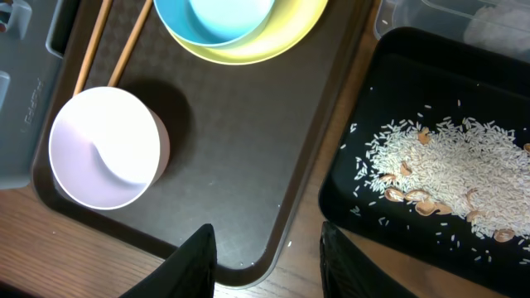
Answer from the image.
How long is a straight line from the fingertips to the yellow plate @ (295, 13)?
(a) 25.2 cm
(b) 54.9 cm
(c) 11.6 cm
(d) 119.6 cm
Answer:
(a)
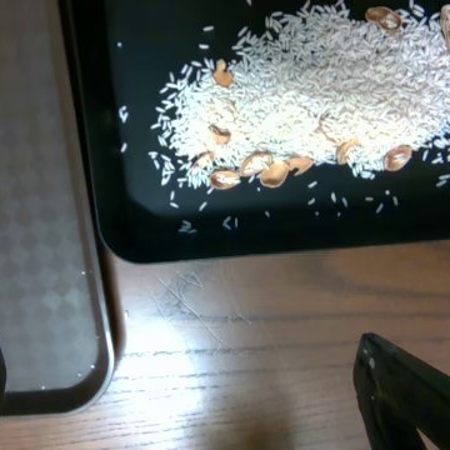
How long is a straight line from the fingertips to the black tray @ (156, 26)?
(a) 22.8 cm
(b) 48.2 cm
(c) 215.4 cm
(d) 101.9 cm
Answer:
(a)
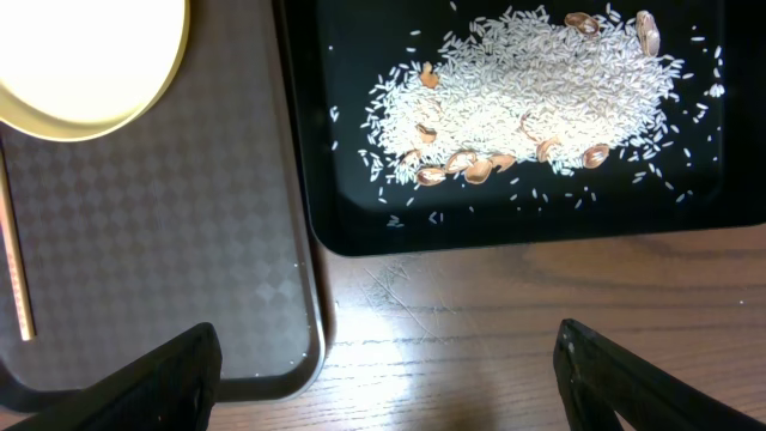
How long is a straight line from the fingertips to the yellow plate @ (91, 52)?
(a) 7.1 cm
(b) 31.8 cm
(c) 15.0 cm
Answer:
(b)
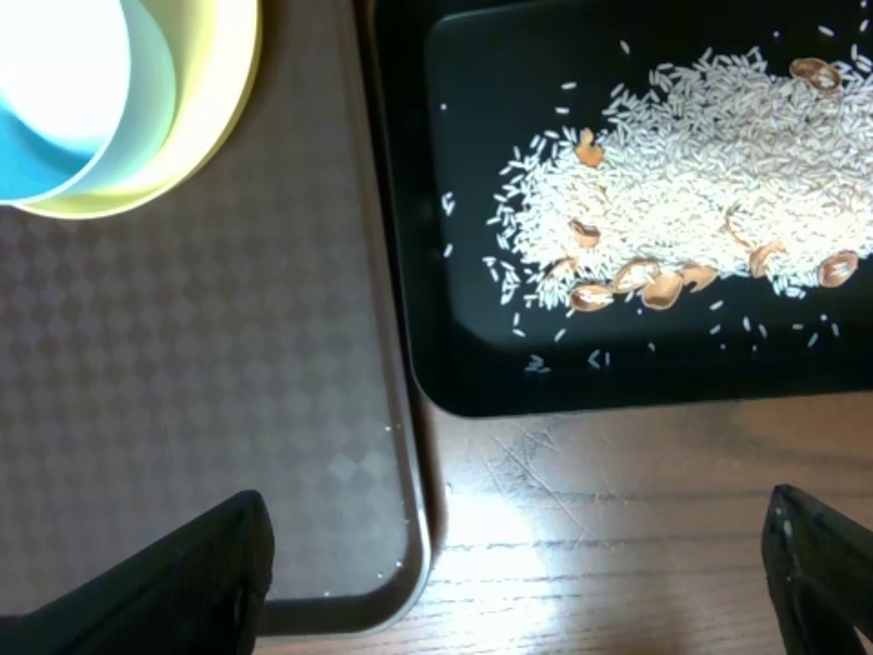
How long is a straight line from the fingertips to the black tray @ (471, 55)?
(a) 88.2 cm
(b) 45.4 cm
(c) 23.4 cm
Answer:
(c)
